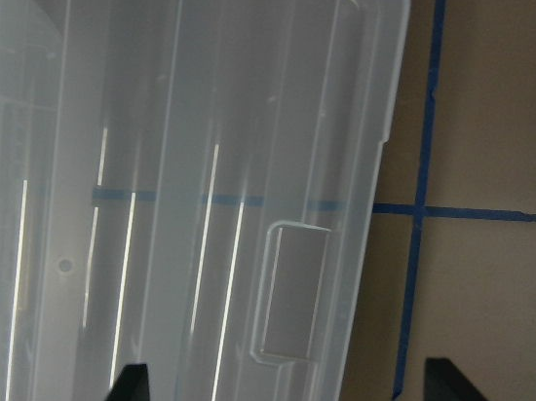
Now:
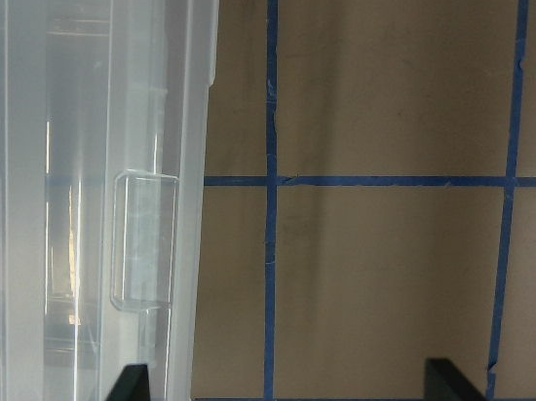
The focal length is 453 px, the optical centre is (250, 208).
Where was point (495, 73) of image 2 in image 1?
[407, 101]
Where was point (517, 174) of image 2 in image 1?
[426, 203]
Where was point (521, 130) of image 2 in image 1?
[432, 160]
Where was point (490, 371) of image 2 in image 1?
out of view
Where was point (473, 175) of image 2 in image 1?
[382, 202]
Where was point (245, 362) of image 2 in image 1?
hidden
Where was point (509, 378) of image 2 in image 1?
out of view
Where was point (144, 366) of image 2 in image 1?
on the gripper
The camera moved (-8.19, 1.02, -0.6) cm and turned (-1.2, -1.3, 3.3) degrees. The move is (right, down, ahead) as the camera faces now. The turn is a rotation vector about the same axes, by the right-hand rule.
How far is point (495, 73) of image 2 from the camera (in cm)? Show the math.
In image 1: (407, 101)
Lens distortion: small
With the camera's turn undone = (407, 101) rotated by (1.2, 1.3, -3.3) degrees = (413, 81)
Parallax in x = 413 - 495 = -82 px
Pixels from centre = 413 - 250 = 163 px
Depth = (focal length * move right - pixels from centre * move ahead) / parallax = (453 * (-8.19) - 163 * (-0.6)) / (-82) = (-3710.07 - (-97.8)) / (-82) = -3612.27 / (-82) = 44.1 cm
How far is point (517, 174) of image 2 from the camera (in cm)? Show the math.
In image 1: (426, 203)
Lens distortion: small
With the camera's turn undone = (426, 203) rotated by (1.2, 1.3, -3.3) degrees = (437, 183)
Parallax in x = 437 - 517 = -80 px
Pixels from centre = 437 - 250 = 187 px
Depth = (focal length * move right - pixels from centre * move ahead) / parallax = (453 * (-8.19) - 187 * (-0.6)) / (-80) = (-3710.07 - (-112.2)) / (-80) = -3597.87 / (-80) = 45.0 cm
